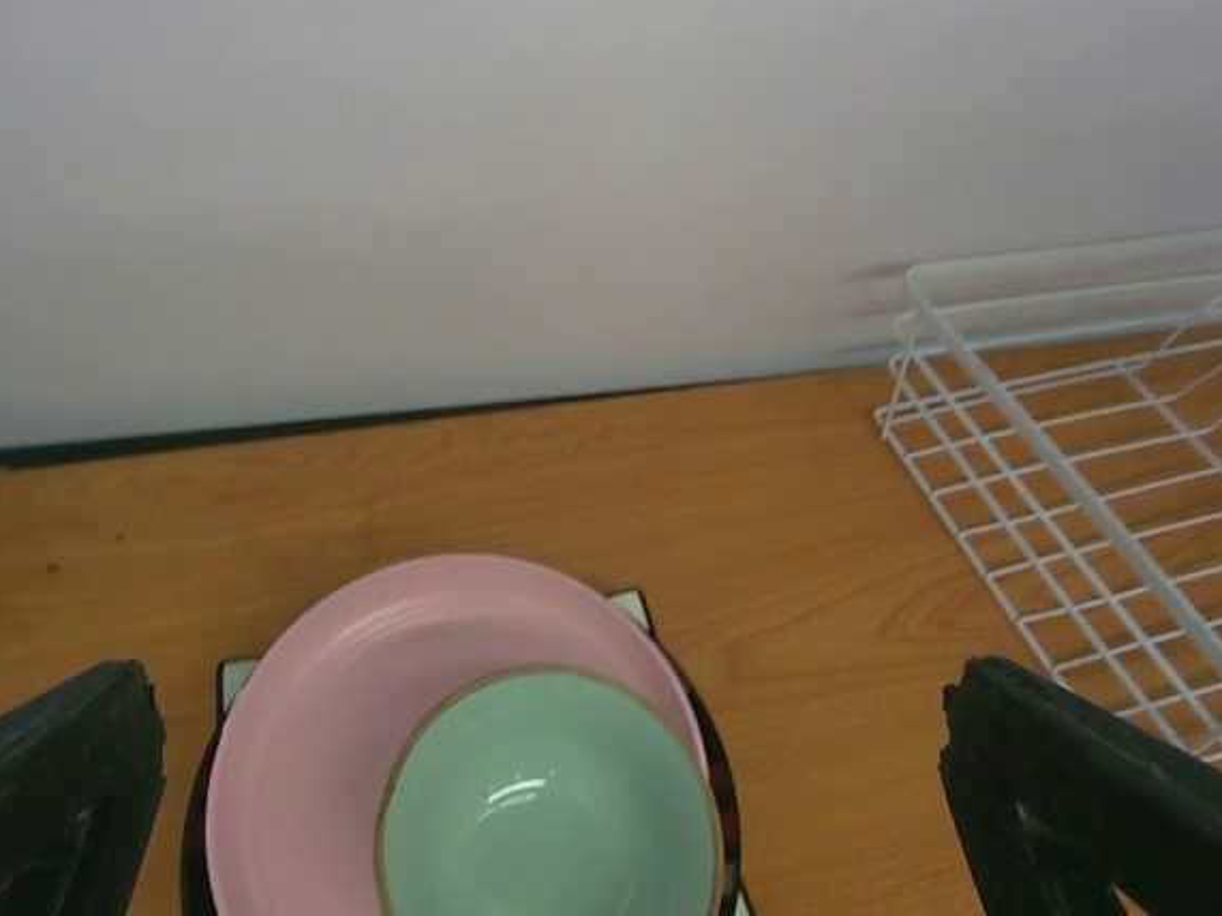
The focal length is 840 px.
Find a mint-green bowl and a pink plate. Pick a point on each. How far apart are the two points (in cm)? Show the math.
Mint-green bowl: at (546, 797), depth ~ 32.4 cm
Pink plate: at (332, 703), depth ~ 36.8 cm
Gap in the image plane ~ 9.6 cm
Depth gap = 36.8 - 32.4 = 4.4 cm
Total distance = sqrt(gap in the image plane**2 + depth gap**2) = sqrt(9.6**2 + 4.4**2) = 10.6 cm
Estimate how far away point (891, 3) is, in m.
0.420
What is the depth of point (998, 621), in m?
0.466
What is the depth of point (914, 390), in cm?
59.4
